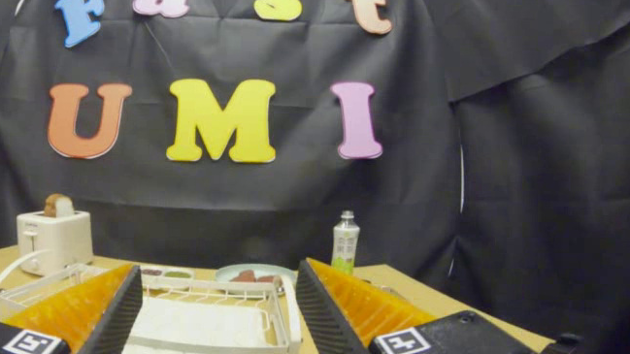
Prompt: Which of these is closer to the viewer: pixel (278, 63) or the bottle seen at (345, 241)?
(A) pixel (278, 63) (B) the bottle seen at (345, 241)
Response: (B) the bottle seen at (345, 241)

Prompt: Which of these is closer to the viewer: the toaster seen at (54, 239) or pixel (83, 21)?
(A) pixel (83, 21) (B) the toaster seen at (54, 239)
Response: (B) the toaster seen at (54, 239)

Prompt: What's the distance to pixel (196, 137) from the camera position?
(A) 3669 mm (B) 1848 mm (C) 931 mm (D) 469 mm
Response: (C) 931 mm

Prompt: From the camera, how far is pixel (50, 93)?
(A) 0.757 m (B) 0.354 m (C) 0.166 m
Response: (A) 0.757 m

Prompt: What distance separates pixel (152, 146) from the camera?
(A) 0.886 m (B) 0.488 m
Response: (A) 0.886 m

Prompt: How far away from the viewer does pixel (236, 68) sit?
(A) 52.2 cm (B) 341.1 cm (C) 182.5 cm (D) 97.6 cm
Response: (D) 97.6 cm

